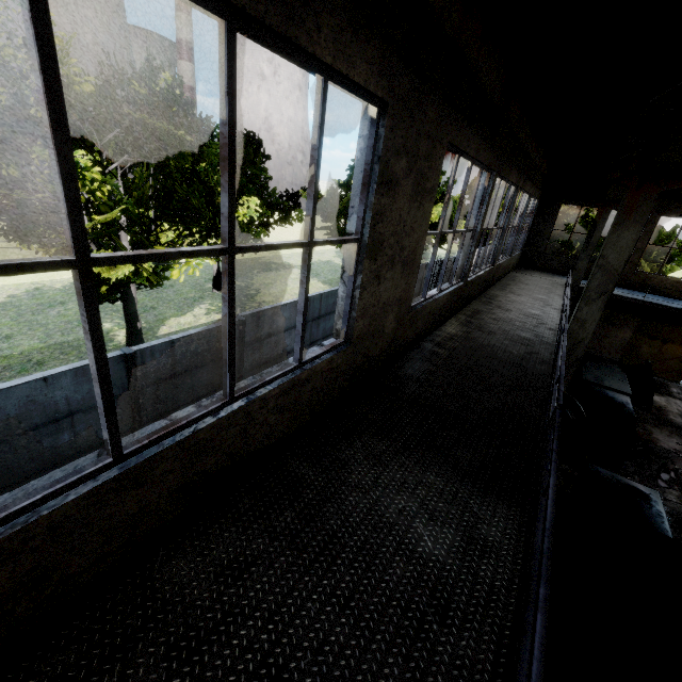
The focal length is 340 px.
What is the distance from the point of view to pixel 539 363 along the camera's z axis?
7.02 metres

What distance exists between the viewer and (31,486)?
2.00 m

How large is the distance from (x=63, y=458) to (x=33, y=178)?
24.6ft

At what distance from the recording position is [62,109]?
4.75 feet

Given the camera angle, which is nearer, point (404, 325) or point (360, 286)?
point (360, 286)

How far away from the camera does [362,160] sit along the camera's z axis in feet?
12.0

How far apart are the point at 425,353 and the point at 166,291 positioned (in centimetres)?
1937

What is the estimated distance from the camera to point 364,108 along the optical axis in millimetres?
3486

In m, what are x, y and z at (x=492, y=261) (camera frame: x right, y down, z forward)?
(5.39, -2.82, 12.11)

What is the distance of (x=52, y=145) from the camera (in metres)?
1.47

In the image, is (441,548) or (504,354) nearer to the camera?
(441,548)

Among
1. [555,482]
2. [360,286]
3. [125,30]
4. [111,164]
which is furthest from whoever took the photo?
[125,30]

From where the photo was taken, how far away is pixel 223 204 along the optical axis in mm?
2299

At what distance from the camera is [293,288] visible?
2542 centimetres

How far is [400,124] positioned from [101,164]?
1144 centimetres

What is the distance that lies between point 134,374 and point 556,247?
71.8ft

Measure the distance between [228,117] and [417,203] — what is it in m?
3.19

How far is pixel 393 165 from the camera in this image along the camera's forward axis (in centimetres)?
382

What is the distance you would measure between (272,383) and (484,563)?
8.04 ft

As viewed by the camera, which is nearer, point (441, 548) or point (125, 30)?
point (441, 548)

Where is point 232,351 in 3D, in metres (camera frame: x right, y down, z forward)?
(-0.87, 0.08, 2.76)

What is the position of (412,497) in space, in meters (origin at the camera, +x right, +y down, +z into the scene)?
(0.73, 1.58, 3.46)

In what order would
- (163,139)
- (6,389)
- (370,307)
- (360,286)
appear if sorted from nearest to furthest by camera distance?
(360,286) < (370,307) < (6,389) < (163,139)
